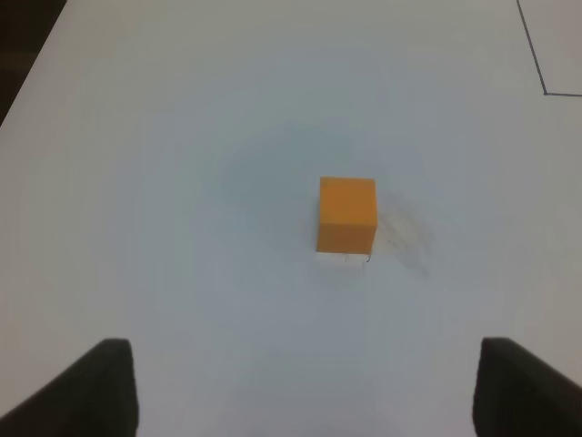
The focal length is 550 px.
The depth of the spot at (265, 168) is 449 millimetres.
Comparing the spot at (190, 385) and the spot at (40, 244), the more distant object is the spot at (40, 244).
For the spot at (519, 106) versus the spot at (356, 192), closer to the camera is the spot at (356, 192).
